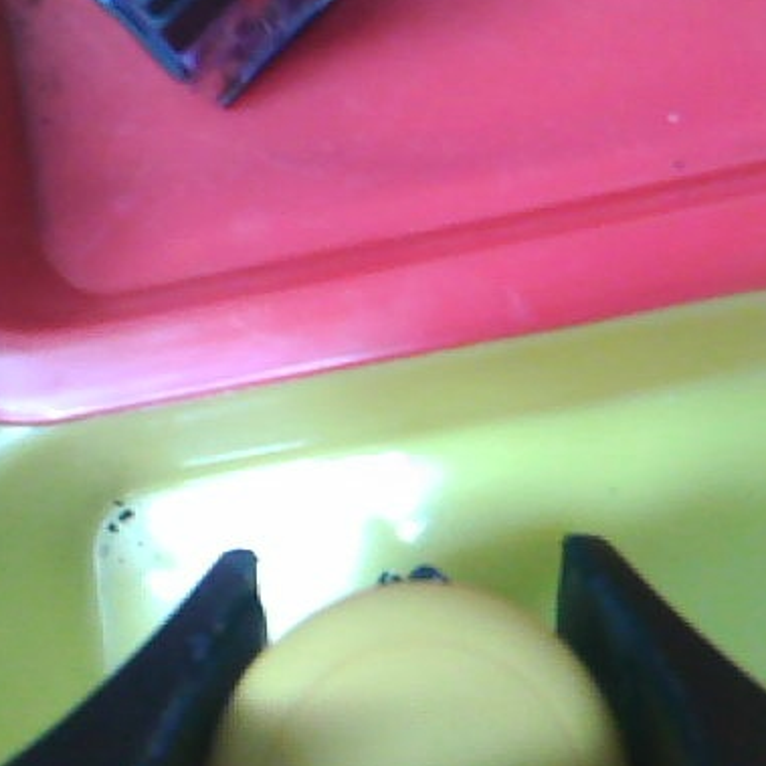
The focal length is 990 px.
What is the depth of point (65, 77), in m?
0.18
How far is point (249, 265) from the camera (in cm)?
17.7
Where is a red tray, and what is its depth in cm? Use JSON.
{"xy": [575, 106], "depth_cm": 17.6}
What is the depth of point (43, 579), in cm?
16.6
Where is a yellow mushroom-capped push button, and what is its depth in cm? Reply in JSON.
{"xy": [421, 722], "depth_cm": 8.7}
